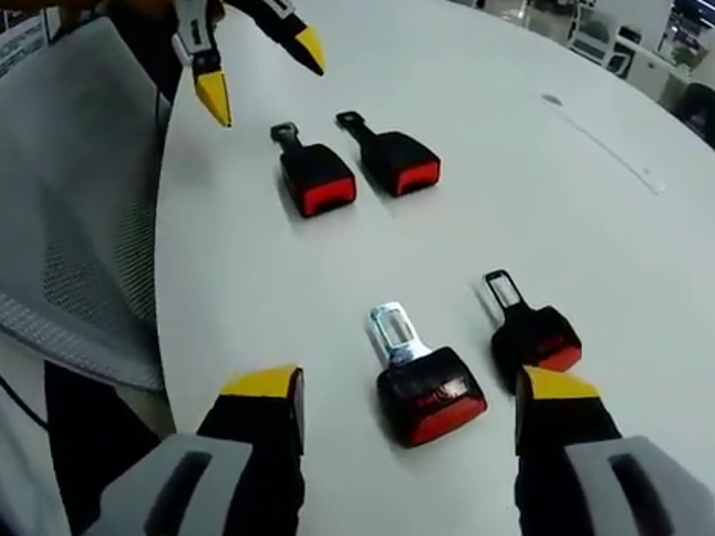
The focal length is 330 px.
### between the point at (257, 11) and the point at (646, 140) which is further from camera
The point at (646, 140)

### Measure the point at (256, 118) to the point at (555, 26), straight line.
About 443.2 cm

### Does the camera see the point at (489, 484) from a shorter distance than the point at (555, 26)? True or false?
True

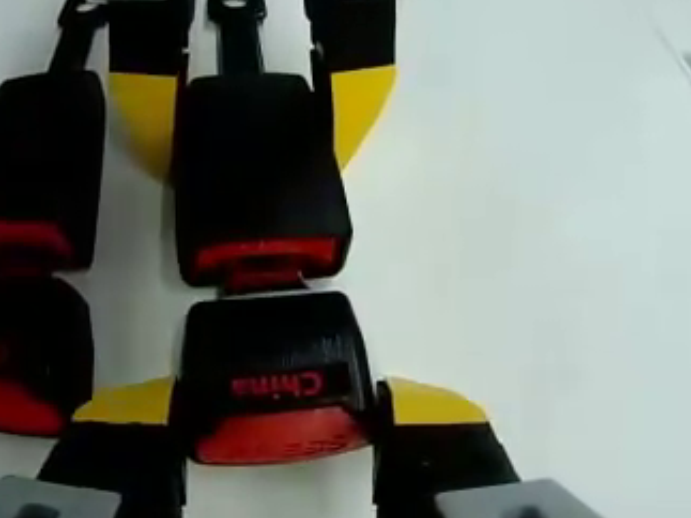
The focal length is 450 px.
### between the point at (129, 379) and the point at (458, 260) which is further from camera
The point at (458, 260)

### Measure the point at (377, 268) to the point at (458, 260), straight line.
About 3.4 cm

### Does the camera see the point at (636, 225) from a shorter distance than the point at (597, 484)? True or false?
False

